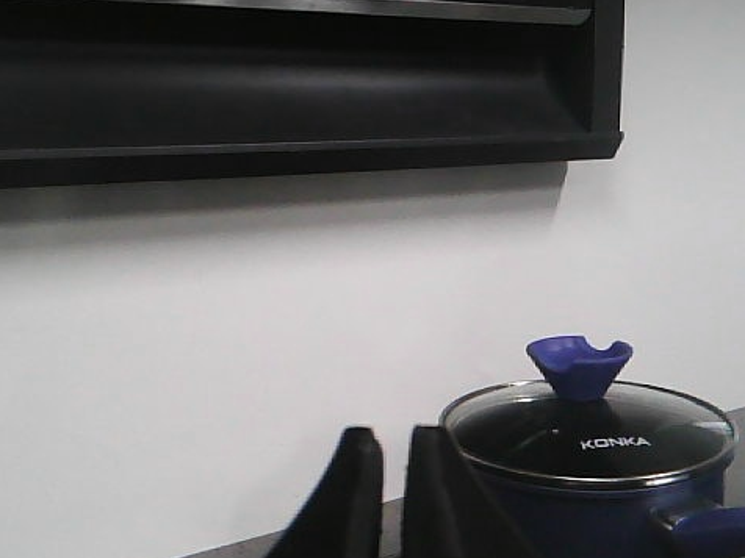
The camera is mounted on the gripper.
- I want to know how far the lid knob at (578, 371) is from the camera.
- 0.444 m.
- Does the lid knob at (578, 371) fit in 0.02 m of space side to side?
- No.
